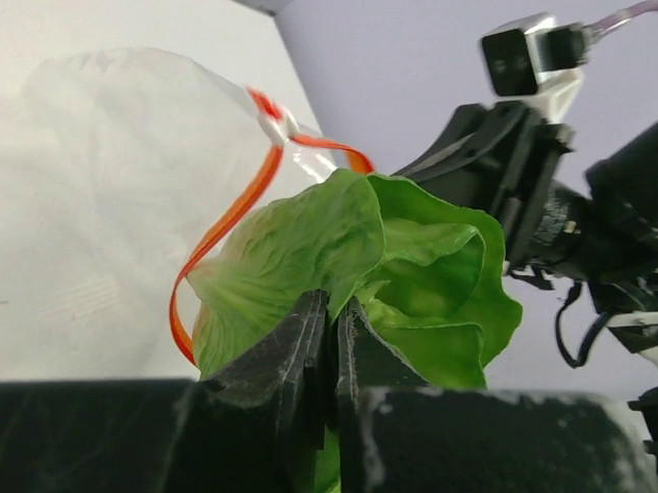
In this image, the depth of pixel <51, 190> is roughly 15.5 in.
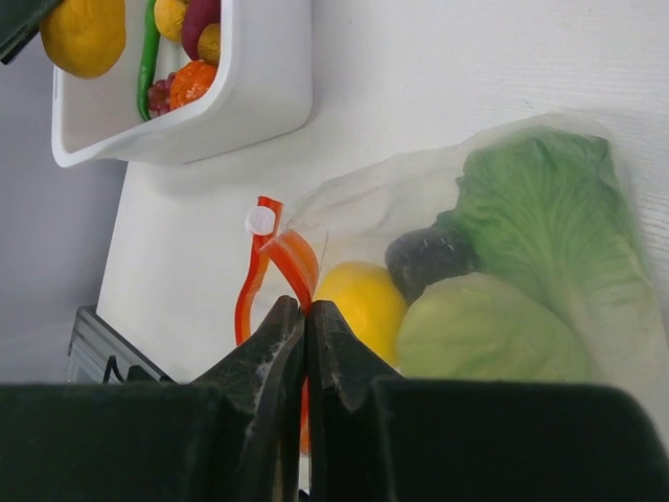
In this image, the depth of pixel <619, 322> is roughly 12.2 in.
